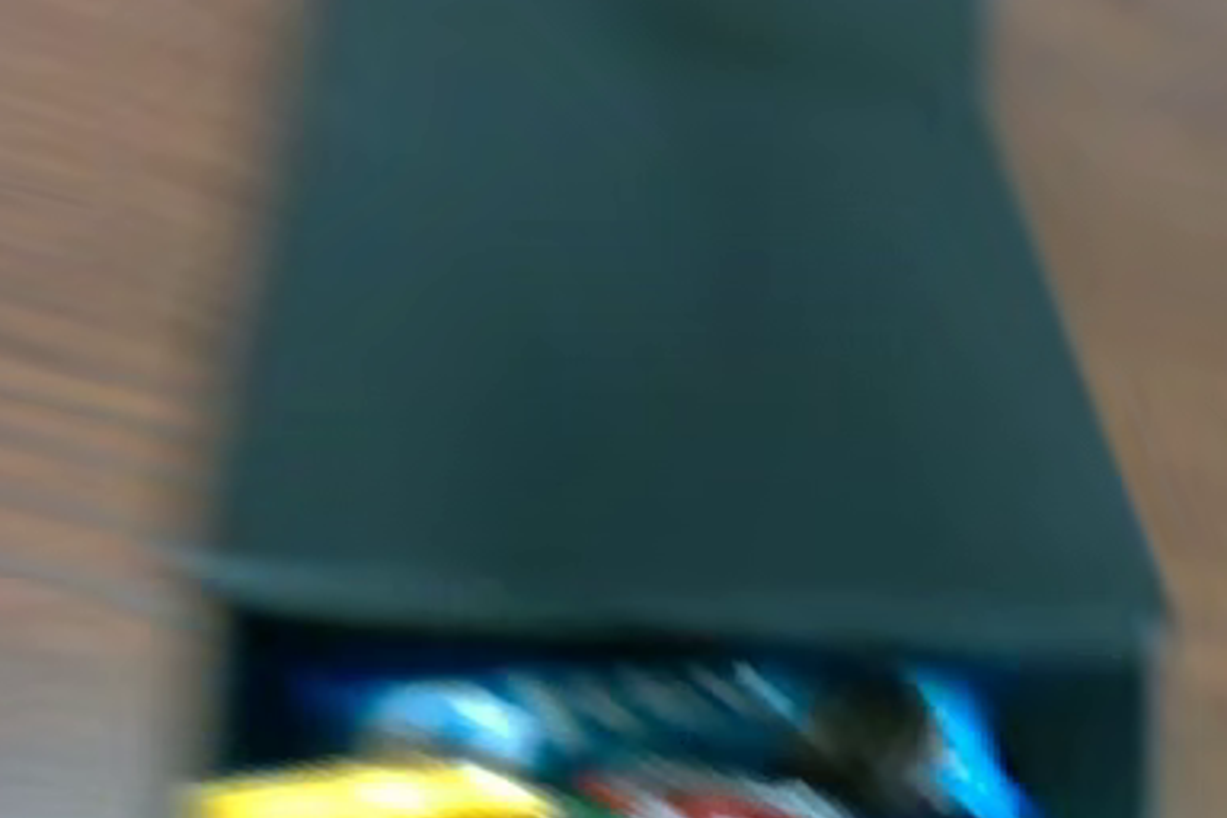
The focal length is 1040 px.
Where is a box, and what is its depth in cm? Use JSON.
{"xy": [659, 401], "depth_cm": 21.4}
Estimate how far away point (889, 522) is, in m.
0.216
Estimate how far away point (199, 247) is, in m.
0.247
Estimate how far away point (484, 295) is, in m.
0.215
